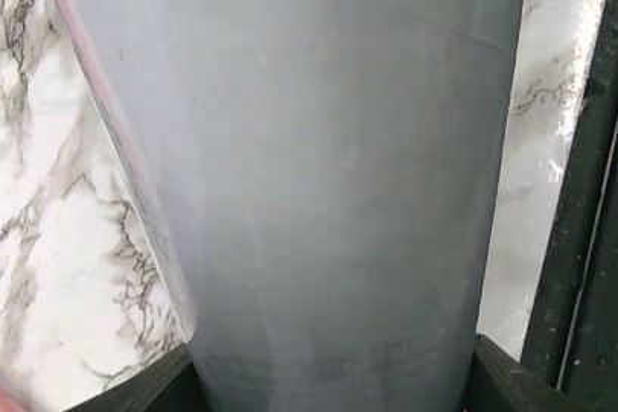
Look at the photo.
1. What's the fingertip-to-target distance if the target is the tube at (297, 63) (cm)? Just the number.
8.9
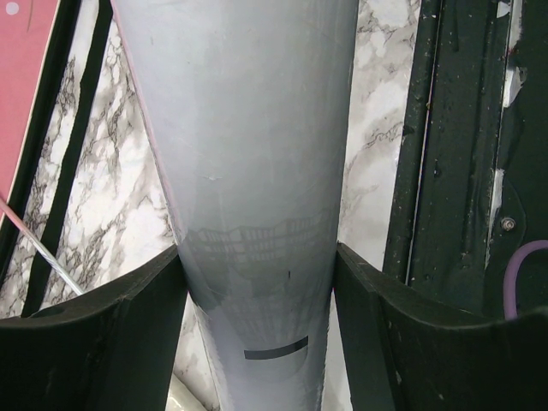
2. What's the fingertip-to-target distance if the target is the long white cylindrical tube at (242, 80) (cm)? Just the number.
8.5
